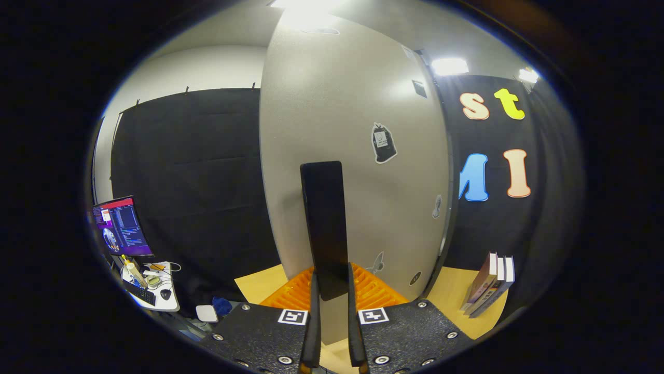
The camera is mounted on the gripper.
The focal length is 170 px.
what depth is the light wooden tabletop at (256, 284) at
A rough figure will do.

Roughly 65 cm.

distance camera the surface at (289, 318)
A rough figure will do.

Roughly 6 cm.

What is the direct line distance between the light wooden tabletop at (256, 284) and the surface at (217, 254)? A rough figure will do.

Roughly 50 cm.

Could you estimate how far the surface at (203, 184) is from the camera? A rough figure will do.

Roughly 84 cm.

Report the depth value at the surface at (217, 254). A rough figure will do.

Roughly 90 cm.

the depth at the surface at (207, 247)? A rough figure will do.

Roughly 86 cm.

